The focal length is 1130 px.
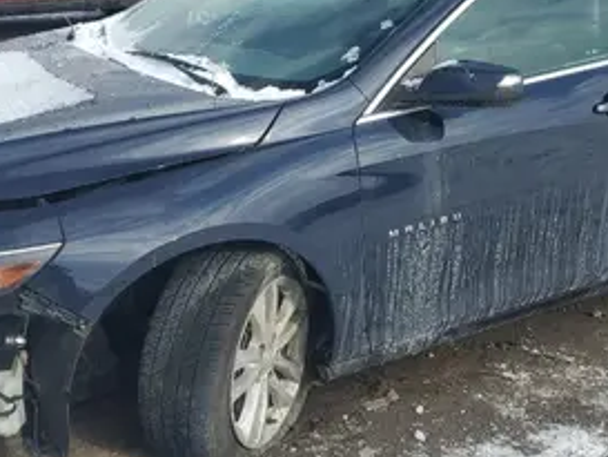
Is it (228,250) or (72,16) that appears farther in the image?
(72,16)

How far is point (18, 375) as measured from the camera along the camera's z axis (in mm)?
2921

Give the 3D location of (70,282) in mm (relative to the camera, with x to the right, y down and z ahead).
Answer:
(-584, 133, 2835)

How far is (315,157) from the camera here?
124 inches

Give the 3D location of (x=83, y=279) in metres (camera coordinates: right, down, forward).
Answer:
(-0.55, 0.13, 2.84)

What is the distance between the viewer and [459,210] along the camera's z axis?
3.42 metres

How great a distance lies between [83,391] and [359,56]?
4.12ft

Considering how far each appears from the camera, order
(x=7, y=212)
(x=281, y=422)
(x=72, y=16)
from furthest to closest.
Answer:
(x=72, y=16)
(x=281, y=422)
(x=7, y=212)

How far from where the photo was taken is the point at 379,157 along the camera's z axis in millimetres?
3254

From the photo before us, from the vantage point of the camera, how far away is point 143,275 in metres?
2.96

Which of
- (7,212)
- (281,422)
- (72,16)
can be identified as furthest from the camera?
(72,16)

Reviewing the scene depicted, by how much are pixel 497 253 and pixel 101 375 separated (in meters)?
1.29

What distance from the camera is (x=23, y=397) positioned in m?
2.96

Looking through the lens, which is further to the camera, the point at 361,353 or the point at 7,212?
the point at 361,353

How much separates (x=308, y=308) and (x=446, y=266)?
18.0 inches

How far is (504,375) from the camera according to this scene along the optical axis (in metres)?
3.91

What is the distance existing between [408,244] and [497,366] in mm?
851

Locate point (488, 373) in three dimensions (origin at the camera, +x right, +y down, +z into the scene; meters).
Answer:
(0.65, 0.50, 3.93)

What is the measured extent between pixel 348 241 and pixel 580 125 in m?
0.97

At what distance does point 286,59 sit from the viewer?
3.51 metres

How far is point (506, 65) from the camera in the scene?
3.54 metres

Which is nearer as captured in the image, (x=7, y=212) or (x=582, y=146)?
(x=7, y=212)

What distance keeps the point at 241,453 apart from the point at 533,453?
89 centimetres
